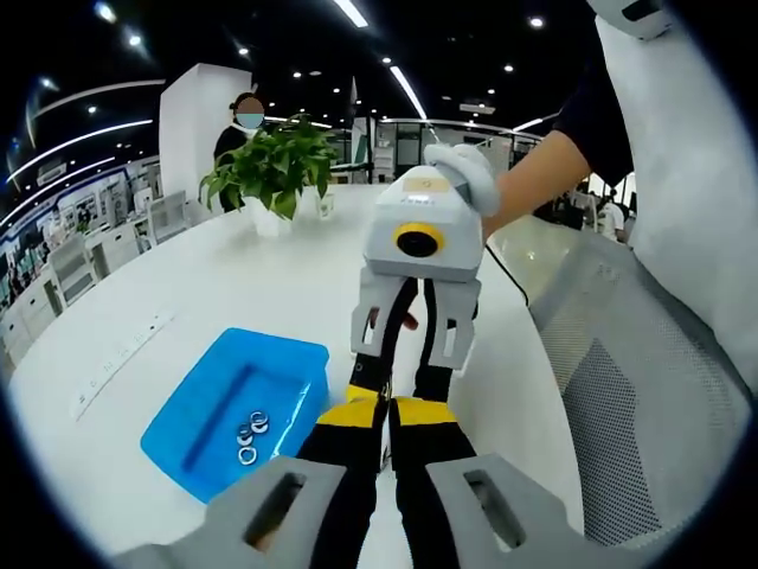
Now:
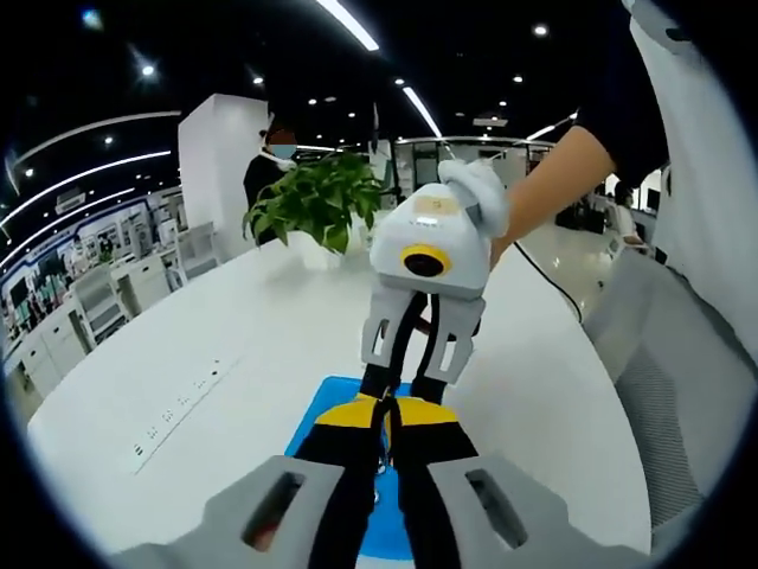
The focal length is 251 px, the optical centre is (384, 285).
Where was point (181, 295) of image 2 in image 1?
[144, 258]
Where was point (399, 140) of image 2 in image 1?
[384, 119]
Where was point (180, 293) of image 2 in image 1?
[143, 256]
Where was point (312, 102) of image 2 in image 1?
[296, 75]
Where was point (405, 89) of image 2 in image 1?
[392, 68]
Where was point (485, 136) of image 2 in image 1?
[470, 123]
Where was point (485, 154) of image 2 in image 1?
[470, 140]
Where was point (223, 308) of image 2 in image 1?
[175, 270]
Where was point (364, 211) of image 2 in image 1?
[314, 178]
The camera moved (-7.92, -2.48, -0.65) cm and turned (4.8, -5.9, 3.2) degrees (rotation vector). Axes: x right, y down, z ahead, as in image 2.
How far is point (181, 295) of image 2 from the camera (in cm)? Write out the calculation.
In image 1: (144, 258)
Lens distortion: too large to triangulate
Depth by eye: about 65.3 cm
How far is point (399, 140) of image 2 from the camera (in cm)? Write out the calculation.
In image 1: (384, 119)
Lens distortion: too large to triangulate
Depth by eye: about 515.8 cm
